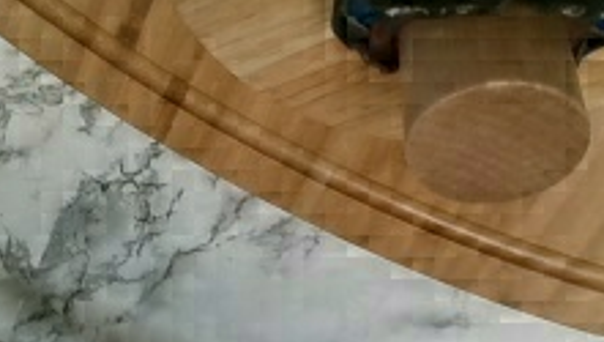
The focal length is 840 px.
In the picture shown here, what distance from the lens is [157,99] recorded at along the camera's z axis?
11.64 inches

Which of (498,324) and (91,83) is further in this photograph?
(498,324)

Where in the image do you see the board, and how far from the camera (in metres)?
(288, 143), 0.295 metres

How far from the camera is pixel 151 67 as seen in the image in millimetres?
293

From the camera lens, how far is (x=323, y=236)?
1.061 ft

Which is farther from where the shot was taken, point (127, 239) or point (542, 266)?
point (127, 239)

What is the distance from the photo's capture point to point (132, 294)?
34.4 cm

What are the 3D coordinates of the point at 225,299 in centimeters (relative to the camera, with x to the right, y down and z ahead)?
(-3.1, 5.2, 33.8)

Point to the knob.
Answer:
[493,113]

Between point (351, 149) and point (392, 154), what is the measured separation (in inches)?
0.56

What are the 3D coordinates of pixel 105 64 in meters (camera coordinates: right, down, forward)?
(-0.068, -0.037, 0.294)

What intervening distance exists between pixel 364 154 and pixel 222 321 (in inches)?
3.91

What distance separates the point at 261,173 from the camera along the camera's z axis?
299mm

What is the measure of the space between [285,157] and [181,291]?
8.1 cm

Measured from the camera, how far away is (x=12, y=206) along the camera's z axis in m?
0.339

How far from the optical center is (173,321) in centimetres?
34.5

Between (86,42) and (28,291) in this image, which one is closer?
(86,42)

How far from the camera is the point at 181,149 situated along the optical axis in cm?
29.9

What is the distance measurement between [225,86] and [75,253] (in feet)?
0.339
